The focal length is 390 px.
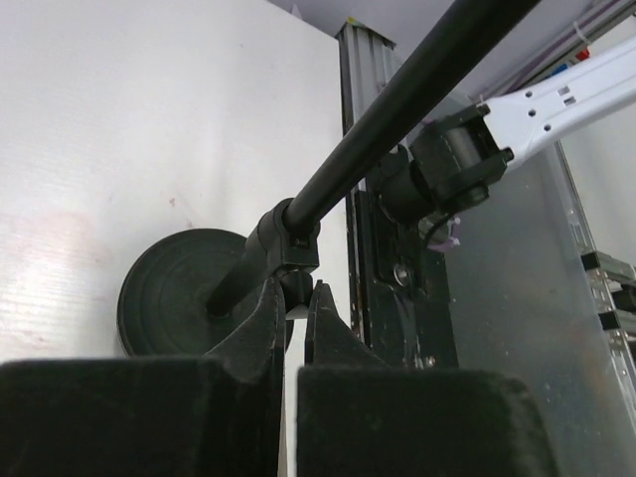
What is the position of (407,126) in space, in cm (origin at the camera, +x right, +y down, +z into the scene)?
(2.2, -2.9, 9.7)

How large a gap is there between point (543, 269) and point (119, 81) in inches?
24.96

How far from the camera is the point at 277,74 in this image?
456mm

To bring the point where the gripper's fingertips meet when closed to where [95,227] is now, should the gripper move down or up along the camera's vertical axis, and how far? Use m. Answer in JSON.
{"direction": "up", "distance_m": 0.031}

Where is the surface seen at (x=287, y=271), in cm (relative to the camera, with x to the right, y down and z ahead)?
(-1.3, 1.1, 14.8)

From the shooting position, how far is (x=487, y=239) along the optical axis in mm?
566

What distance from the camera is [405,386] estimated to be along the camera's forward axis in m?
0.033

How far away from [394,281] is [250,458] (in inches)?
14.57

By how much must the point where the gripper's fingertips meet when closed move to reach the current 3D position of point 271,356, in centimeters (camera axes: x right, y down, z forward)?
(-0.5, 0.7, -6.1)

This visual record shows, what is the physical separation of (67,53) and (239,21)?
0.663ft

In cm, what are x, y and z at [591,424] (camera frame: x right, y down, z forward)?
(37.9, 25.4, 53.8)

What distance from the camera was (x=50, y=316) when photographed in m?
0.253

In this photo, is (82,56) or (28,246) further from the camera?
(82,56)

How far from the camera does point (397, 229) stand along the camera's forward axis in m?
0.455

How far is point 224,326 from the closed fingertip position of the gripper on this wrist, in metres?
0.147

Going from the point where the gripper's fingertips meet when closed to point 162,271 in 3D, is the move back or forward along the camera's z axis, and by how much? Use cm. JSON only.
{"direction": "forward", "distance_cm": 12.1}

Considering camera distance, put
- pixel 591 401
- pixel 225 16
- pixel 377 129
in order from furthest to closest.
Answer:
pixel 591 401 > pixel 225 16 > pixel 377 129

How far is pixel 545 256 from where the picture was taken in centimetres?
64.3

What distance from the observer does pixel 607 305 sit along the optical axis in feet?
2.220

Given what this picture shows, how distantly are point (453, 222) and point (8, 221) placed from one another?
475 millimetres

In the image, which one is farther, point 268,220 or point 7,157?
point 7,157

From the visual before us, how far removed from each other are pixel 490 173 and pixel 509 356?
0.273 meters

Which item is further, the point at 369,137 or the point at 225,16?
the point at 225,16

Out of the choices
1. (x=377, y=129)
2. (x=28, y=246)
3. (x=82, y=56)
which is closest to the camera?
(x=377, y=129)

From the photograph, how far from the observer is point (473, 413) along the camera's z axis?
32 millimetres

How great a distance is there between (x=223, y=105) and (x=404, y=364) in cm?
32.4

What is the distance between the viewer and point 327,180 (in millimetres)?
121
